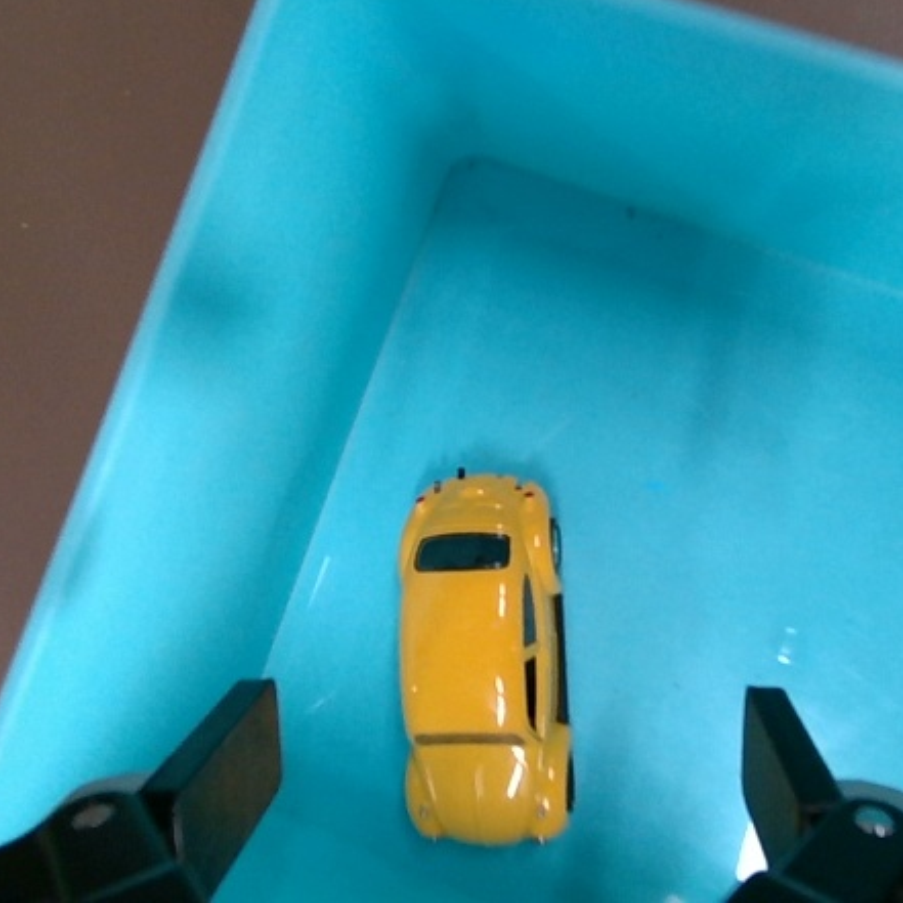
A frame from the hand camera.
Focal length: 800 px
sideways alignment to the turquoise bin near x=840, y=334: right: 9.3 cm
forward gap from the fingertips along the gripper's pointing direction to the turquoise bin: 8.2 cm
left/right shift for the yellow beetle car: left: 1.1 cm
the turquoise bin vertical misalignment, end effector frame: up: 7.5 cm
depth at the yellow beetle car: 20.8 cm
